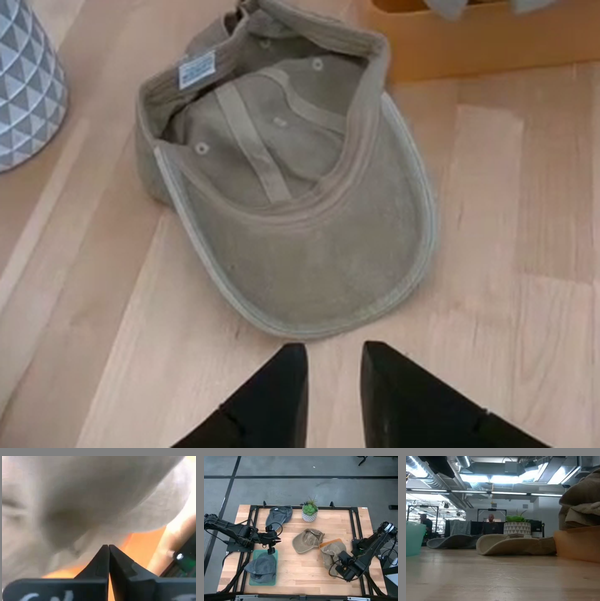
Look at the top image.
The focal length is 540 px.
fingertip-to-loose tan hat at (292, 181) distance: 0.28 m
